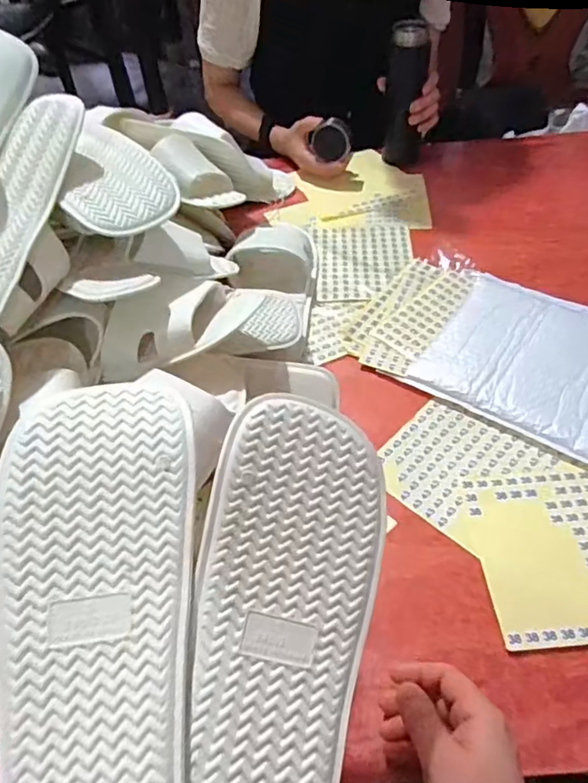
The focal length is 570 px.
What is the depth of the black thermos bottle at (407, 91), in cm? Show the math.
Endpoints: (413, 18), (397, 167)
True span ≈ 23.5 cm
Span in the image = √((413 − 397)² + (167 − 18)²) = 150 px
Depth = focal length × true span ÷ span in the image = 570 × 23.5 ÷ 150 = 89.3 cm
